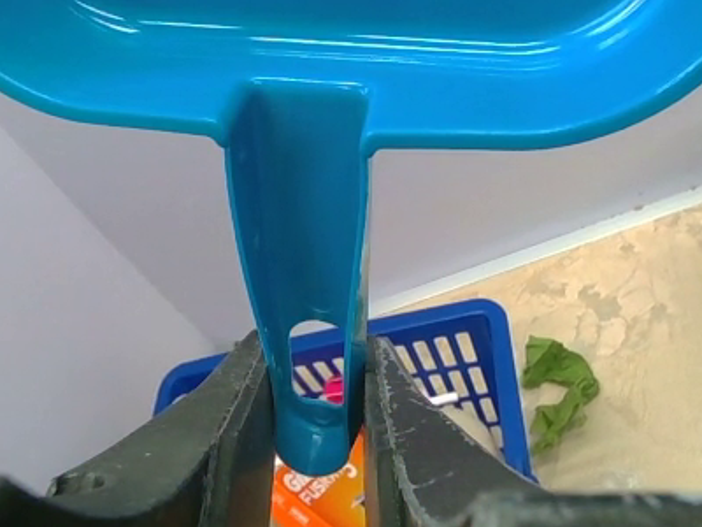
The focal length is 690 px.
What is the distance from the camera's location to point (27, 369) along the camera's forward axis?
54.5 cm

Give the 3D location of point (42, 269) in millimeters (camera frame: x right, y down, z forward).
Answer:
(-270, 5, 601)

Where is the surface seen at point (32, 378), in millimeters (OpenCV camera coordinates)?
(-254, 91, 549)

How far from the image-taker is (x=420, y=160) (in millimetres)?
665

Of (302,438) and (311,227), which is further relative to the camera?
(302,438)

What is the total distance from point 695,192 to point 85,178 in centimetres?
61.5

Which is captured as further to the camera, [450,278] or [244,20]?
[450,278]

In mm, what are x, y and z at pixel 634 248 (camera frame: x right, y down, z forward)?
(289, -16, 691)

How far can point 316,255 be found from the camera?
0.114 metres

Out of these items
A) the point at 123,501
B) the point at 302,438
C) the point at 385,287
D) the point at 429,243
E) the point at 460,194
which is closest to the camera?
the point at 123,501

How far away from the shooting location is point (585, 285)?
0.691 meters

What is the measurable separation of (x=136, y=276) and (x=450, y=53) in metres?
0.680

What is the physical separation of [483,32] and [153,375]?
0.661 meters

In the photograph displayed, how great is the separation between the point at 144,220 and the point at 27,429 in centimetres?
24.2

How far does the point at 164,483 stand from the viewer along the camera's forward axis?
0.237ft

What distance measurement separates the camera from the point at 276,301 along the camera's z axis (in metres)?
0.118

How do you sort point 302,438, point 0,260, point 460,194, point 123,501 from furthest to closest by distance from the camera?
point 460,194
point 0,260
point 302,438
point 123,501

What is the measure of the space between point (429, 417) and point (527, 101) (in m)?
0.048

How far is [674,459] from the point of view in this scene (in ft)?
1.833

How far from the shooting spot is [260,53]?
0.366ft

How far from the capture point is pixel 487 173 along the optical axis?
68.3 centimetres

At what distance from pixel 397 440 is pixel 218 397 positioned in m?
0.030

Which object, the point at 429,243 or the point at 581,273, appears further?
the point at 429,243
